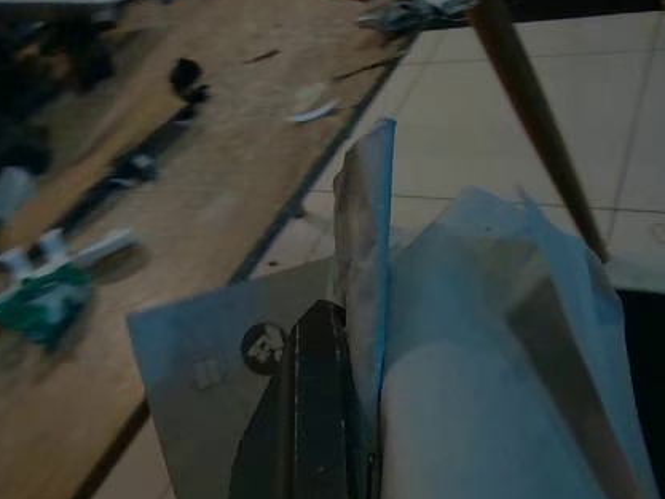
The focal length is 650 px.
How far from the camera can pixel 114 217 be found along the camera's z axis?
365 mm

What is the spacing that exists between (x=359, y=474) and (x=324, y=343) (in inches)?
0.78

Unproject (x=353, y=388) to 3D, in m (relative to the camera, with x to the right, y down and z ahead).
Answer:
(0.003, 0.018, 0.085)

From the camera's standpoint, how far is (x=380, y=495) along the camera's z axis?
0.238ft

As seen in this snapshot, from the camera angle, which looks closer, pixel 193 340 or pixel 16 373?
pixel 193 340

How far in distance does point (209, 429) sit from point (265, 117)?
29.5cm

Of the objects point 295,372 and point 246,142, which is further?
point 246,142

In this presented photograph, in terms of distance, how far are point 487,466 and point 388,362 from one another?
18 mm

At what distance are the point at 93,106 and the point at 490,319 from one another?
466 millimetres

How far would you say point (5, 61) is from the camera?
48.7cm

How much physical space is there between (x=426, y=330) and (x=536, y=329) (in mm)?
16

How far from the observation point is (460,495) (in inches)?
2.81

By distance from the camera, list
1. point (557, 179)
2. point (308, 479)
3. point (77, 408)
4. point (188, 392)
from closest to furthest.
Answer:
point (308, 479) < point (188, 392) < point (77, 408) < point (557, 179)

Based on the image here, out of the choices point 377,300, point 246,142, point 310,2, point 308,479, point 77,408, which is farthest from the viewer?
point 310,2

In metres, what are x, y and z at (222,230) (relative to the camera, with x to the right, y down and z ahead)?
(-0.054, -0.010, 0.317)

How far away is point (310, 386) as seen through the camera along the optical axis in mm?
81

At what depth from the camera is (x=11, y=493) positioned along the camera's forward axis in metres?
0.245

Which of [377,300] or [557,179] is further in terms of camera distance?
[557,179]

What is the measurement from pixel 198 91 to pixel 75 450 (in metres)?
0.263

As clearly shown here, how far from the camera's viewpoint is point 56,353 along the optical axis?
29.4cm

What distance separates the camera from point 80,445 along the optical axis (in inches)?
9.86

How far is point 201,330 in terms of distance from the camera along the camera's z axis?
0.126 m

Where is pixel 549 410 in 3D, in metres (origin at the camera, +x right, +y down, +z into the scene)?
(0.027, 0.020, 0.082)
